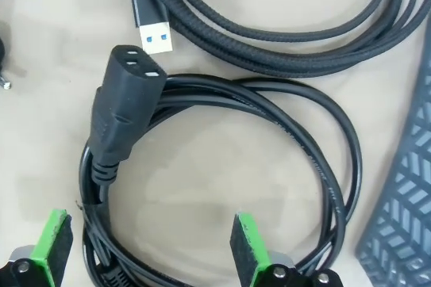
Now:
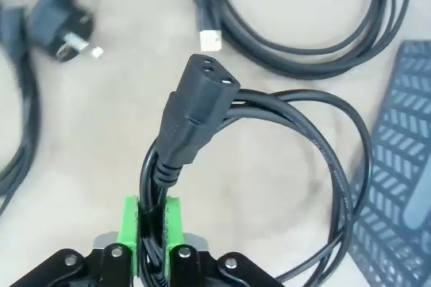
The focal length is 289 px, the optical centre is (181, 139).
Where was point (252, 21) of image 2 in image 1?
[218, 2]
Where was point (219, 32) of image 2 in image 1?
[166, 24]
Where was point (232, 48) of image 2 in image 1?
[194, 46]
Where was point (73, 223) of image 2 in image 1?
hidden
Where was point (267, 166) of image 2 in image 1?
[265, 201]
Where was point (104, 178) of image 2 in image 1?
hidden
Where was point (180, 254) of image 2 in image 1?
on the gripper
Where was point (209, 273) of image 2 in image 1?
on the gripper
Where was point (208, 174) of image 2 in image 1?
[185, 218]
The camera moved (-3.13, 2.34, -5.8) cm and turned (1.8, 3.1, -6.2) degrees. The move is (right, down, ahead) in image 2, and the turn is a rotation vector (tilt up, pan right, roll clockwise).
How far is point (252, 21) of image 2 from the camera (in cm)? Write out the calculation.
Match in image 1: (218, 2)
Lens distortion: too large to triangulate
Depth ≈ 18.1 cm
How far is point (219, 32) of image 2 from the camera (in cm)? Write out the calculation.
Match in image 1: (166, 24)
Lens distortion: too large to triangulate
Depth ≈ 17.1 cm
